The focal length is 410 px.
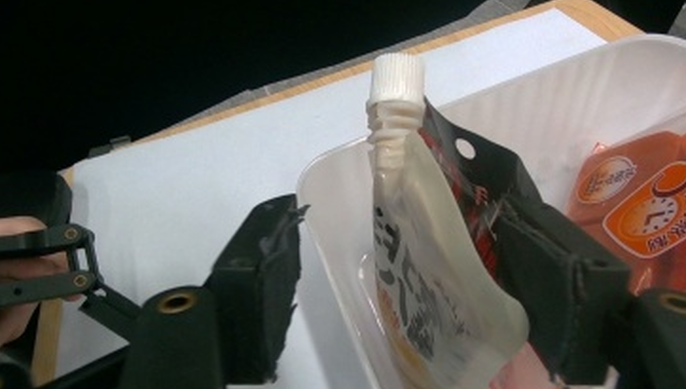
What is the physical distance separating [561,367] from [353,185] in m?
0.166

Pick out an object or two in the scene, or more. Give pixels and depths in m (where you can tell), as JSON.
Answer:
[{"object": "spouted pouch", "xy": [427, 289], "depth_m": 0.095}, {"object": "clear plastic tub", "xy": [569, 97]}, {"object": "orange snack bag", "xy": [683, 211], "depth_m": 0.173}]

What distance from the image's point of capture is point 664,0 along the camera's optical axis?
103.8 cm

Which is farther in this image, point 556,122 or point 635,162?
point 556,122

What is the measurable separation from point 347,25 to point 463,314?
105.7cm

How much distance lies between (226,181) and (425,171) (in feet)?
0.917

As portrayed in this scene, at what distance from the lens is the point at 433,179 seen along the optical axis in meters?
0.085

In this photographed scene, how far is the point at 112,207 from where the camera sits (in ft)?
1.137

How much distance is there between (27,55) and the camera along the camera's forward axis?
69.5cm

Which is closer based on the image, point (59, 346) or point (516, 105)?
point (516, 105)

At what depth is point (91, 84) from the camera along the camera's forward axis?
774 mm

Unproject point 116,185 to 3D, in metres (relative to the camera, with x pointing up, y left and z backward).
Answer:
(0.008, 0.193, -0.363)

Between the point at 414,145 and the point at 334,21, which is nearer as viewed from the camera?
the point at 414,145

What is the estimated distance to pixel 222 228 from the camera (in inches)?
12.29

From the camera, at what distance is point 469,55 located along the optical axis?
1.295 ft

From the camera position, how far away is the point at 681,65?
0.227m

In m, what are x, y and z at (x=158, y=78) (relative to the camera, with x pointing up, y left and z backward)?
(0.228, 0.363, -0.836)

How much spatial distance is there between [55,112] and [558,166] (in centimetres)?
83.8
